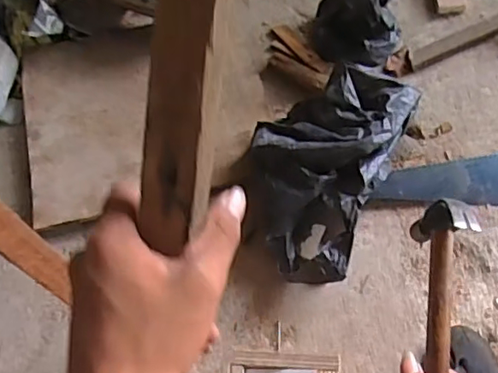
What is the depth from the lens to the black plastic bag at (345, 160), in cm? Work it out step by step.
Opposite edges: (376, 70), (288, 280)
Actual size across the line of sight ≈ 31.7 cm
Size in pixels = sqrt((376 - 288)^2 + (280 - 70)^2) = 228 px
Focal length ≈ 560 px
Depth = focal length * actual size / size in pixels = 560 * 31.7 / 228 = 77.9 cm
